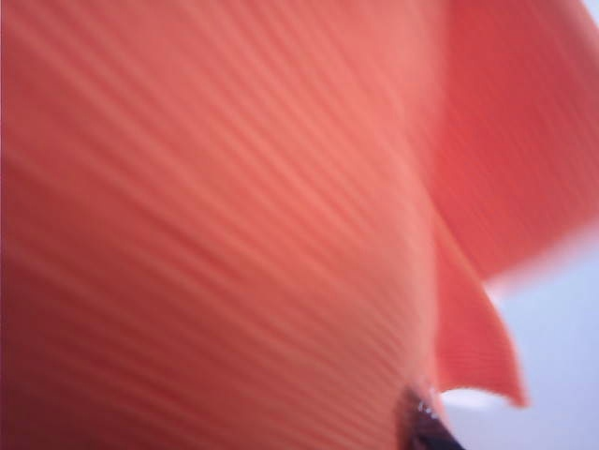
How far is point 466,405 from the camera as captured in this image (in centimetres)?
23.0

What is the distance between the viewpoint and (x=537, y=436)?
20.5 cm

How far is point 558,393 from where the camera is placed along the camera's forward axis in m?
0.214

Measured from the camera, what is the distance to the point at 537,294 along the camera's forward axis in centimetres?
25.7

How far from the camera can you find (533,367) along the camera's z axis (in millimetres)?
228

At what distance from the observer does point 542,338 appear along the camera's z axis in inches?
9.36

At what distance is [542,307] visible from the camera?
251mm

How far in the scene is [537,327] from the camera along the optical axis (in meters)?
0.243

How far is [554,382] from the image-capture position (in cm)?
21.8
